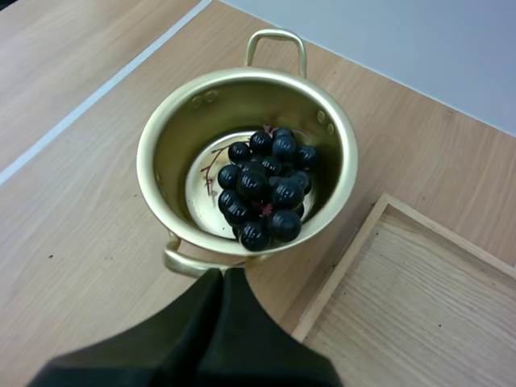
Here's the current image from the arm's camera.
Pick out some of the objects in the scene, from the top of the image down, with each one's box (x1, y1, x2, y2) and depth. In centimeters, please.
- gold metal pot: [137, 29, 358, 277]; 28.6 cm
- black grape bunch: [218, 127, 318, 252]; 21.0 cm
- wooden tray: [293, 194, 516, 387]; 24.7 cm

